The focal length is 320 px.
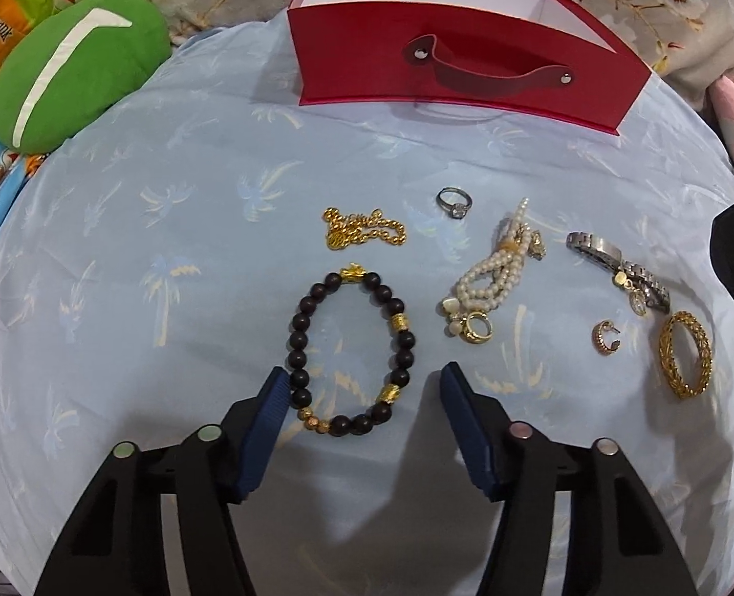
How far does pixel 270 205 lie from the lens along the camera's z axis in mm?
170

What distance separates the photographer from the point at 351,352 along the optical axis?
131 mm

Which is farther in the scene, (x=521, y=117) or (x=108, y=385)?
(x=521, y=117)

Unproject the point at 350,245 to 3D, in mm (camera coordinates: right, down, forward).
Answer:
(-8, -26, 156)

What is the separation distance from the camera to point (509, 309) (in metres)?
0.138

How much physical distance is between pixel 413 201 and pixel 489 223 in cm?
4.4

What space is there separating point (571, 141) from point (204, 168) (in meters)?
0.301

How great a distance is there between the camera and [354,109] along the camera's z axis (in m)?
0.217

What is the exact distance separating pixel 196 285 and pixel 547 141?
271 mm

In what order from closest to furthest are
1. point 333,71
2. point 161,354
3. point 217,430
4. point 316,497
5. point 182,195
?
point 217,430
point 316,497
point 161,354
point 182,195
point 333,71

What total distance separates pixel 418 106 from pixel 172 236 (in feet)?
0.681

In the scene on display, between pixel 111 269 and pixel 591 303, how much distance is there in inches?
11.29

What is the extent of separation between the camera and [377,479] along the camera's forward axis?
106 mm

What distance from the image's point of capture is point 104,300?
0.144 m

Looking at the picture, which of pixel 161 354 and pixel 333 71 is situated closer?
pixel 161 354

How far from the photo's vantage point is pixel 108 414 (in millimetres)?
113

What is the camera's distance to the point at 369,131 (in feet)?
0.658

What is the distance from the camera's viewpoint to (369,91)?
0.220 metres

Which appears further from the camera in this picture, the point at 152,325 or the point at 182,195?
the point at 182,195

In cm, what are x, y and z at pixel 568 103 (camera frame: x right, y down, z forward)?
(18.8, -17.8, 20.5)

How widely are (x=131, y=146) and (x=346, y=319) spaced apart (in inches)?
11.39

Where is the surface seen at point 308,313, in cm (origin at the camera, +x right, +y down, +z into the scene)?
(-2.5, 0.7, 13.6)

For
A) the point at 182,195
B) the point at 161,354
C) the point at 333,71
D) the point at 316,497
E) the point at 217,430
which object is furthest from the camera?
the point at 333,71
